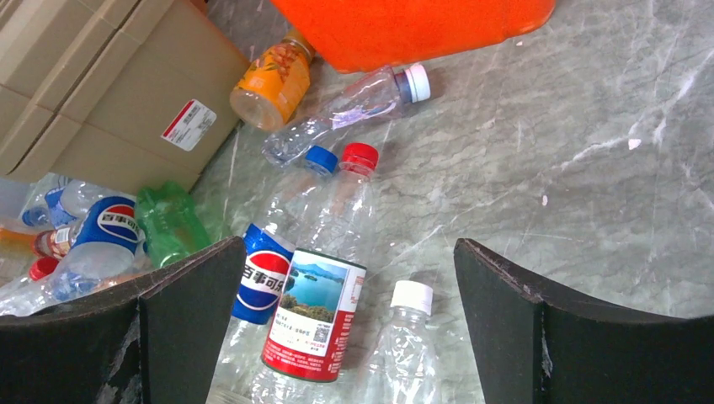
end effector lateral offset to the green bottle @ (169, 223):
left 199 millimetres
gripper tip distance to the Pepsi bottle @ (271, 233):
194 millimetres
the blue cap @ (321, 156) lateral offset from jaws:
left 35 millimetres
TCP to the blue cap @ (321, 156) along tool axis:
175 millimetres
